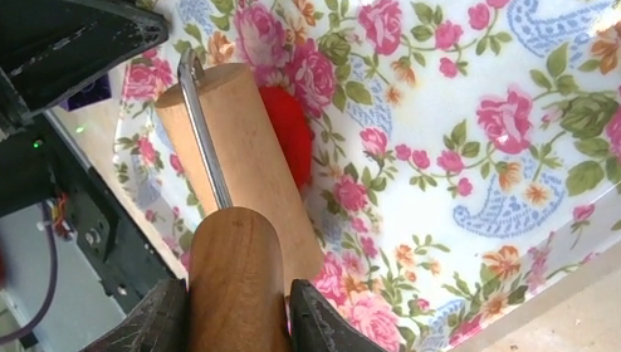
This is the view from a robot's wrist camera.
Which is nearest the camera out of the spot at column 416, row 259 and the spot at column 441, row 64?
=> Closer: the spot at column 441, row 64
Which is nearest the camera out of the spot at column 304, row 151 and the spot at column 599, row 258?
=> Closer: the spot at column 599, row 258
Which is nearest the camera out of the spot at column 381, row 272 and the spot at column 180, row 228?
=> Closer: the spot at column 381, row 272
